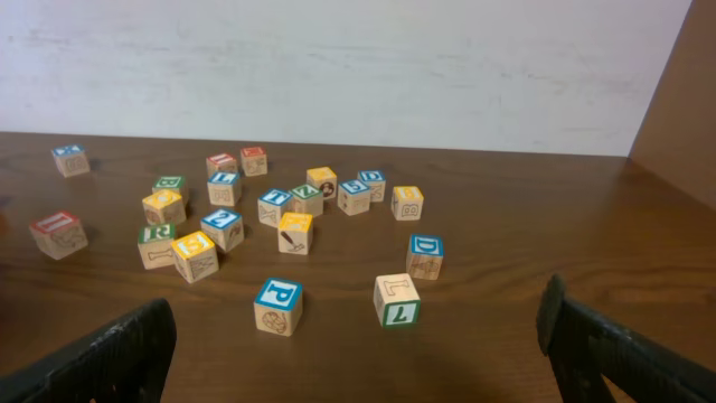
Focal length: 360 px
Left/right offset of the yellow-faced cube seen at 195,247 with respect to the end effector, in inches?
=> Roughly 5.6 in left for the yellow-faced cube seen at 195,247.
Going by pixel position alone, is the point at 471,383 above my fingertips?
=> No.
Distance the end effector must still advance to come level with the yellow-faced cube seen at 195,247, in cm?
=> Looks like 20.1 cm.
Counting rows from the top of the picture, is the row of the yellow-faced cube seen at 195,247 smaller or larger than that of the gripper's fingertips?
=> The row number is smaller for the yellow-faced cube seen at 195,247.
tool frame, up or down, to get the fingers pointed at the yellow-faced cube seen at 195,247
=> In the tool frame, pointing straight at the yellow-faced cube seen at 195,247 requires the gripper to move down.
